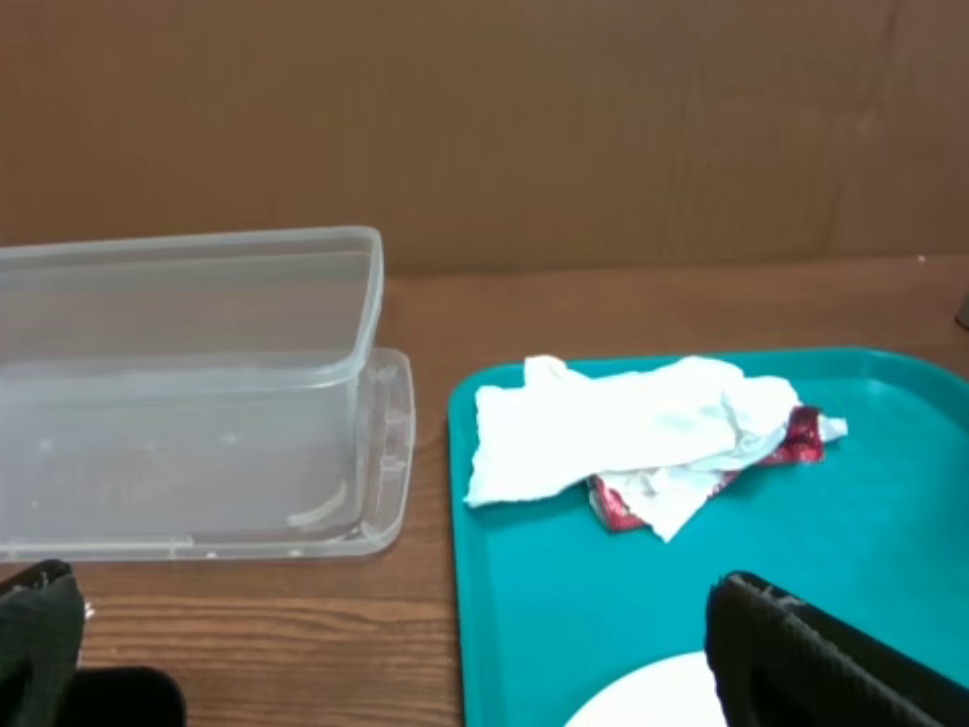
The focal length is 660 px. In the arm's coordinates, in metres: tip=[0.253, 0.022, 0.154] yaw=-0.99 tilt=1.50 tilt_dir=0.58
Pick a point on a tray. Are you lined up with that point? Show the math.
Tray: pixel (891, 532)
Going straight down, the gripper lands: below the image
Gap right in the image ≈ 0.223 m
Gap up in the image ≈ 0.157 m
Image right, in the arm's axes = (cos(yaw), sin(yaw)) = (cos(-0.99), sin(-0.99)) = (0.549, -0.836)
Image up, in the arm's axes = (-sin(yaw), cos(yaw)) = (0.836, 0.549)
Move = gap right * image right + gap up * image up = 0.223 * (0.549, -0.836) + 0.157 * (0.836, 0.549) = (0.254, -0.100) m
Target = tip + move = (0.253, 0.022) + (0.254, -0.100) = (0.507, -0.078) m
Distance to move = sqrt(0.254^2 + (-0.100)^2) = 0.273 m
Lined up (within 0.02 m)? 0.273 >= 0.02, so no
